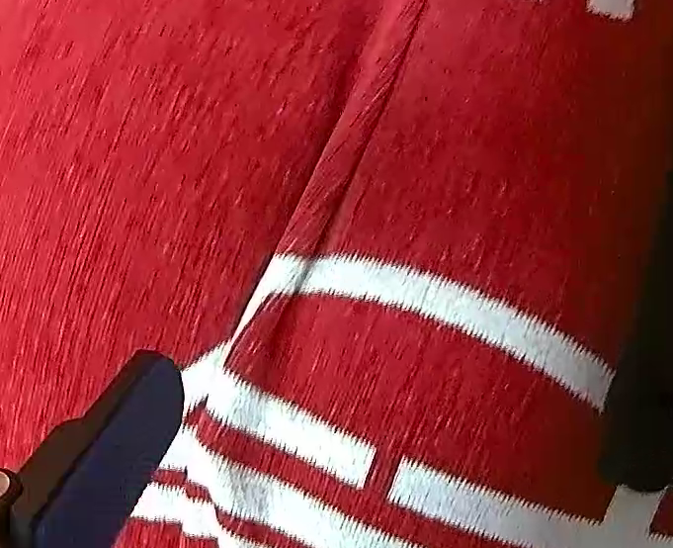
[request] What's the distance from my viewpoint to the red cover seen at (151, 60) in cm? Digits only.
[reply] 20.0
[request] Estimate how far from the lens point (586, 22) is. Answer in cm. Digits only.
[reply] 19.3
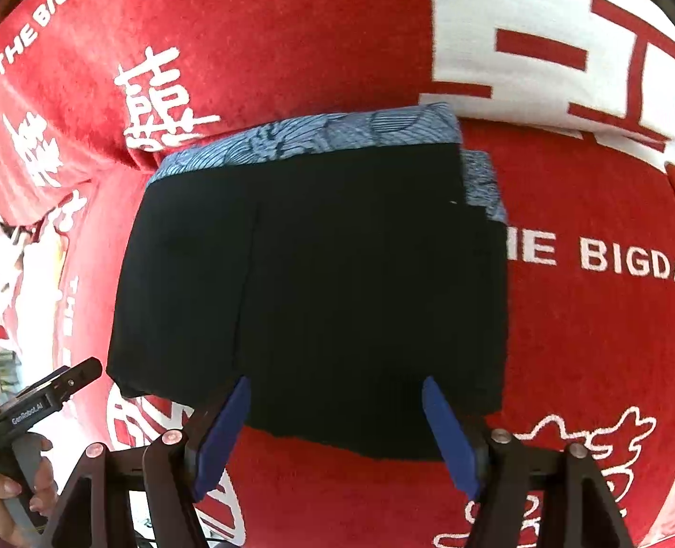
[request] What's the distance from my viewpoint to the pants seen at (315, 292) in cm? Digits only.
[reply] 14.5
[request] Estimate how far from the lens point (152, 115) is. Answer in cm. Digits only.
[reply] 24.3
